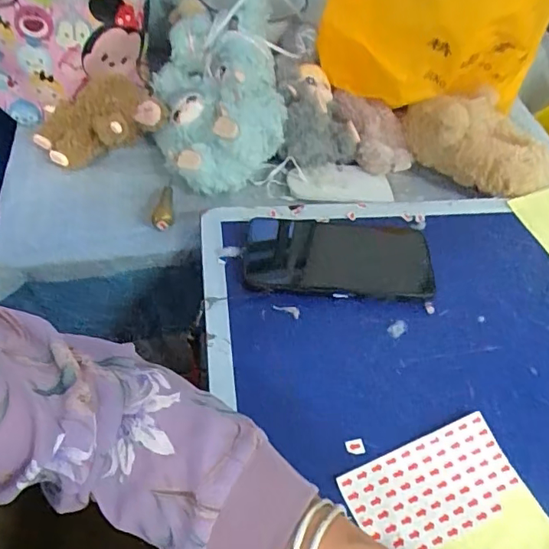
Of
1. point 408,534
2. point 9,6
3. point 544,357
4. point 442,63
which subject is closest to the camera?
point 408,534

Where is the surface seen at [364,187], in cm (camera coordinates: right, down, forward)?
(9.7, -9.3, 56.0)

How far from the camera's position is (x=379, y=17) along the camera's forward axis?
1.673 ft

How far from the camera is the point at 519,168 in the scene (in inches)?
21.28

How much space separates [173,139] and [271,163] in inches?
4.28

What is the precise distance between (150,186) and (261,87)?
156mm

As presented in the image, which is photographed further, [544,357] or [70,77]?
[70,77]

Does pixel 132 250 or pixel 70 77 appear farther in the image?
pixel 70 77

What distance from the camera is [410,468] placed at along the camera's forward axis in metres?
0.368

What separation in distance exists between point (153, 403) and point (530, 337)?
319 mm

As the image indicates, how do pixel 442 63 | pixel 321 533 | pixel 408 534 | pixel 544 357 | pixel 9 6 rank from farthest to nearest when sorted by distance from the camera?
pixel 442 63 > pixel 9 6 > pixel 544 357 > pixel 408 534 > pixel 321 533

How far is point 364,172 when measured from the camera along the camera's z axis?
0.583 m

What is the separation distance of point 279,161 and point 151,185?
0.142 m

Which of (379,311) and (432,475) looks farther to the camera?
(379,311)

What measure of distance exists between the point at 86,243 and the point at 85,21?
0.225 m

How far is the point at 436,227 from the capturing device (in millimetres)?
516

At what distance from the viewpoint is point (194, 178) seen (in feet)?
1.712

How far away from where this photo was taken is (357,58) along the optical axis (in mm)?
621

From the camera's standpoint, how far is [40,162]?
535 mm

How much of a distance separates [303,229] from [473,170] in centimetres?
20.5

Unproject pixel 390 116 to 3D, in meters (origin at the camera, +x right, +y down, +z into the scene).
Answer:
(0.135, -0.184, 0.606)

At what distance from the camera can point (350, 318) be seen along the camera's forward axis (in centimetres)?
44.0

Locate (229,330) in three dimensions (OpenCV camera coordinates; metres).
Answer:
(-0.036, 0.045, 0.418)
